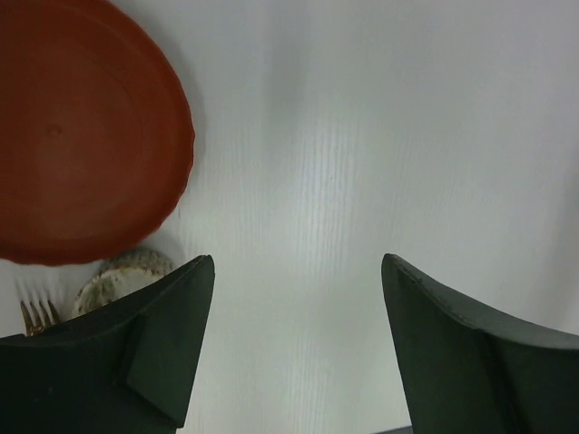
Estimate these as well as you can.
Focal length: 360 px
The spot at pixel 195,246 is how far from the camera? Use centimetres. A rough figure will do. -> Approx. 28 centimetres
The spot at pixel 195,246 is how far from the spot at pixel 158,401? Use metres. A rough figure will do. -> Approx. 0.19 metres
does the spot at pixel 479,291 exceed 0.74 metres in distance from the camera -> No
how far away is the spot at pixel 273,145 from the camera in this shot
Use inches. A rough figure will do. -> Approx. 11 inches
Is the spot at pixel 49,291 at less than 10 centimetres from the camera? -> No
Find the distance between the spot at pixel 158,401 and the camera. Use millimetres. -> Approx. 92 millimetres
